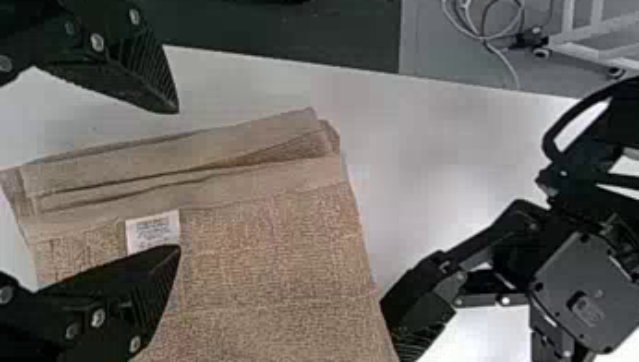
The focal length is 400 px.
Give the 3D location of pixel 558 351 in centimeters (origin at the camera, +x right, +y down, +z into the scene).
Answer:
(14.5, 10.4, 24.1)

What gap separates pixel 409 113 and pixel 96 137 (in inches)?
8.51

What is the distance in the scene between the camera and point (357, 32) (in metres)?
0.798

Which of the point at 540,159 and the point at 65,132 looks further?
the point at 540,159

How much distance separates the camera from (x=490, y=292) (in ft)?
0.735

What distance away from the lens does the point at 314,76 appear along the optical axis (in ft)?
0.924

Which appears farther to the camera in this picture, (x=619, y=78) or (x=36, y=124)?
(x=619, y=78)

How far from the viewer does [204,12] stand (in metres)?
0.686

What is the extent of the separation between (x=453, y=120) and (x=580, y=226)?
14.3 cm

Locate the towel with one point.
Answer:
(268, 281)

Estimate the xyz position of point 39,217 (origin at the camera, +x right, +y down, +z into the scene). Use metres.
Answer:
(-0.145, 0.019, 0.208)

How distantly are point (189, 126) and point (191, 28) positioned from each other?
0.503 metres

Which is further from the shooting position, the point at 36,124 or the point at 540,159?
the point at 540,159

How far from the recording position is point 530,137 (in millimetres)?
362

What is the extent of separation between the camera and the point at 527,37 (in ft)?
4.475

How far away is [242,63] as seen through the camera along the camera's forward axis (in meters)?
0.263

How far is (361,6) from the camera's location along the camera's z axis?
0.798m

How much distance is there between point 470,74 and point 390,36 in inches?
24.20
